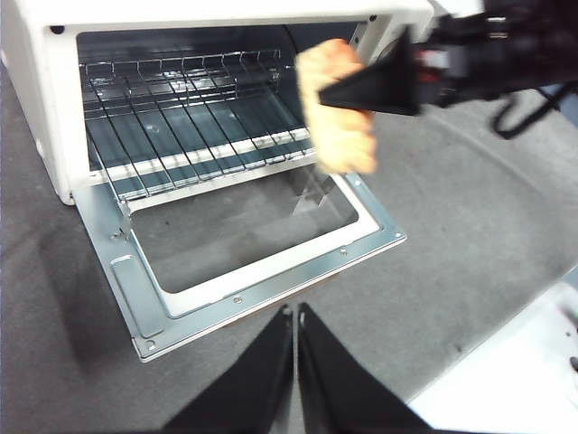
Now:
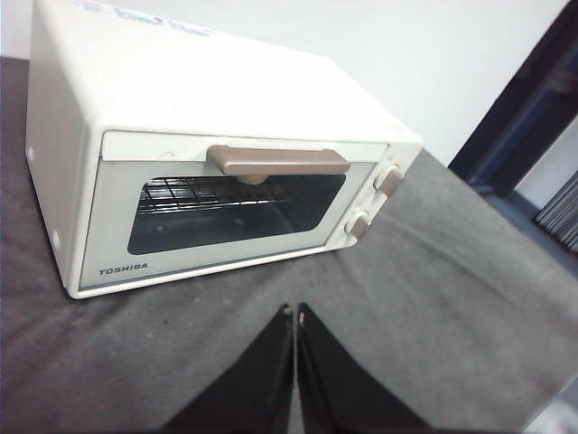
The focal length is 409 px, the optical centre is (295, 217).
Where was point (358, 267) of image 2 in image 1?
hidden
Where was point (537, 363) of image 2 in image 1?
[548, 246]
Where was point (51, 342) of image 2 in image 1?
[55, 247]
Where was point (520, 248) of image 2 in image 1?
[548, 125]
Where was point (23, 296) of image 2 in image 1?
[23, 204]
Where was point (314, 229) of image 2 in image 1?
hidden
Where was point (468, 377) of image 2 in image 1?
[472, 262]
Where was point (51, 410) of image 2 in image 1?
[64, 308]
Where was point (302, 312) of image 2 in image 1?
on the gripper
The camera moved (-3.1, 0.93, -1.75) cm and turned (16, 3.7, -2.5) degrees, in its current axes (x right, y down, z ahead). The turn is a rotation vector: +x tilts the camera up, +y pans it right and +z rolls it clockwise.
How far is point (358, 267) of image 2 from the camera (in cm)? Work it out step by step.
In image 1: hidden, so can't triangulate
Depth by eye ≈ 59.3 cm
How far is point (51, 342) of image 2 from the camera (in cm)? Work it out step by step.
In image 1: (55, 247)
Lens distortion: small
Without the rotation = (55, 247) rotated by (-16, -3.7, 2.5) degrees = (-2, 359)
Shift in x = -2 - 51 = -53 px
Pixels from centre = -2 - 295 = -297 px
Depth = (focal length · move right - pixels from centre · move ahead) / shift = (409 · (-3.1) - (-297) · (-1.75)) / (-53) = (-1267.9 - 519.75) / (-53) = -1787.65 / (-53) = 33.7 cm
